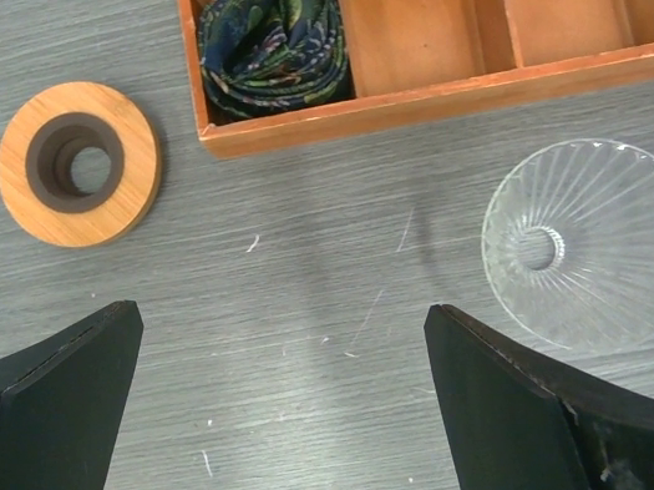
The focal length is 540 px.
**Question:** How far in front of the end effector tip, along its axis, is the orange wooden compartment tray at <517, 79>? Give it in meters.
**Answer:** 0.162 m

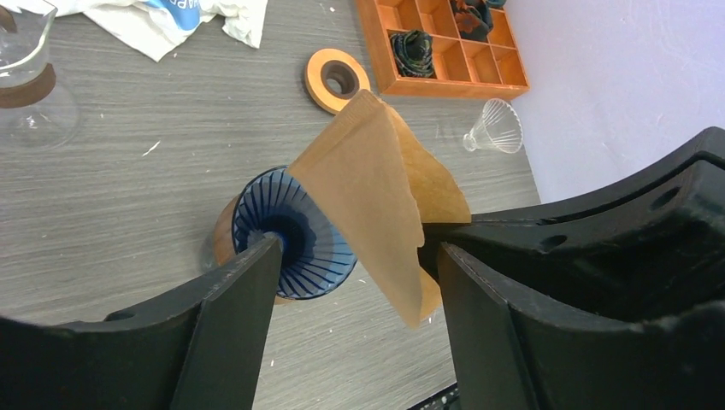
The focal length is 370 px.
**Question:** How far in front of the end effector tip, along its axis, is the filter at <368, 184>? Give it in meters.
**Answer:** 0.017 m

